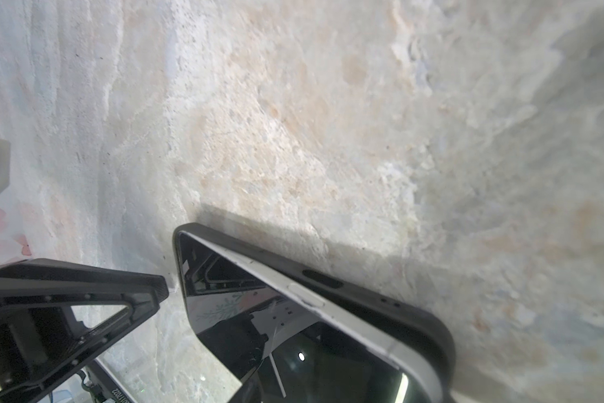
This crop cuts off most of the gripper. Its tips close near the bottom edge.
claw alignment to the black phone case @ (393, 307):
1.9 centimeters right, 2.4 centimeters up
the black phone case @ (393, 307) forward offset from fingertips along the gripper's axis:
1.4 centimeters
